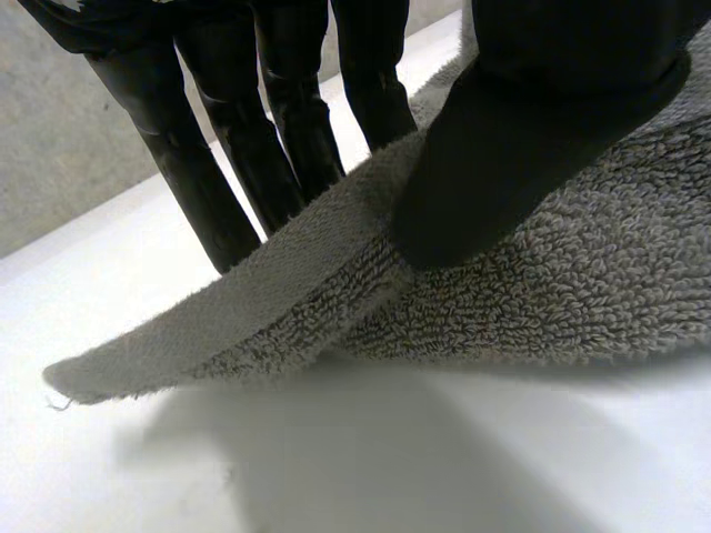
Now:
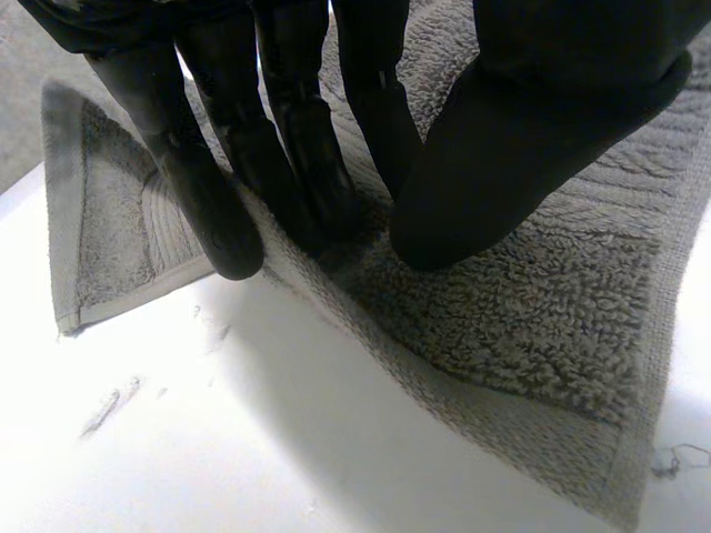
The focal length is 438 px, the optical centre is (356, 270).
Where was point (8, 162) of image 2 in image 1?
[94, 187]
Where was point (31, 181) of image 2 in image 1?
[109, 209]
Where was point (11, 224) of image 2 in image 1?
[78, 252]
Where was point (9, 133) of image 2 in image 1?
[103, 161]
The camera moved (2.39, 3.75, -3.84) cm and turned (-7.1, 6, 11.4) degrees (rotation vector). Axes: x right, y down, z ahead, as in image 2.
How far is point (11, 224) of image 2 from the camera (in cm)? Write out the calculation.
In image 1: (78, 252)
Lens distortion: small
With the camera's turn undone = (78, 252) rotated by (7.1, -6, -11.4) degrees = (4, 259)
Disparity in y = 259 − 224 = 35 px
Pixels from centre = 259 − 270 = -11 px
Depth = (focal length × move down − pixels from centre × move ahead) ÷ disparity = (438 × 3.75 − (-11) × (-3.84)) ÷ 35 = (1642.5 − 42.24) ÷ 35 = 1600.26 ÷ 35 = 45.7 cm
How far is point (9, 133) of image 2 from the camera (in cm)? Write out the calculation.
In image 1: (103, 161)
Lens distortion: small
With the camera's turn undone = (103, 161) rotated by (7.1, -6, -11.4) degrees = (3, 155)
Disparity in y = 155 − 133 = 22 px
Pixels from centre = 155 − 270 = -115 px
Depth = (focal length × move down − pixels from centre × move ahead) ÷ disparity = (438 × 3.75 − (-115) × (-3.84)) ÷ 22 = (1642.5 − 441.6) ÷ 22 = 1200.9 ÷ 22 = 54.6 cm
